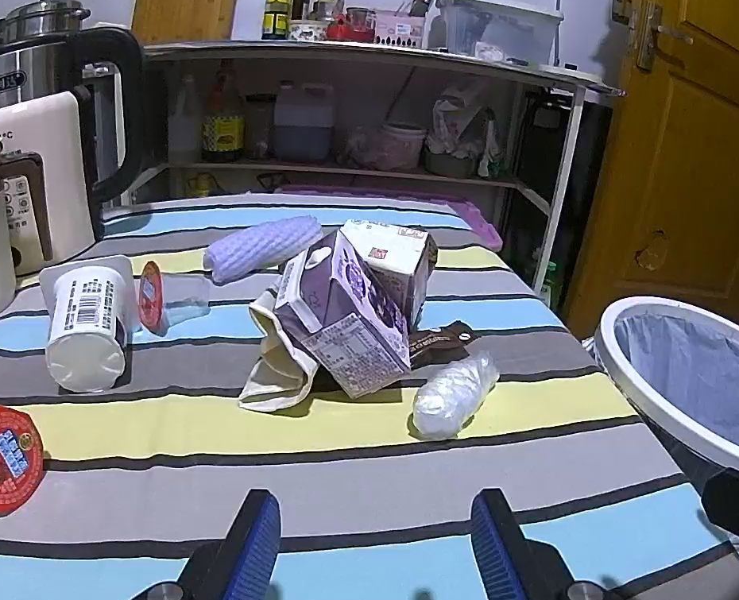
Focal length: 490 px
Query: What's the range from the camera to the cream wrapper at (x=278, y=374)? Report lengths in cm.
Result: 24.7
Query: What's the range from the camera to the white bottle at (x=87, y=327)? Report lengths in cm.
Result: 21.7
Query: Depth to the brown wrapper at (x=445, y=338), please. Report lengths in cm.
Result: 28.7
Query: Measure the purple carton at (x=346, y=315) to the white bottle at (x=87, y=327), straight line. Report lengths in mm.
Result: 131
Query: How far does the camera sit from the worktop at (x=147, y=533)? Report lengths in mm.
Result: 163
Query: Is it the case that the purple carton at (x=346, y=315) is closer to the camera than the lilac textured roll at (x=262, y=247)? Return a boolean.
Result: true
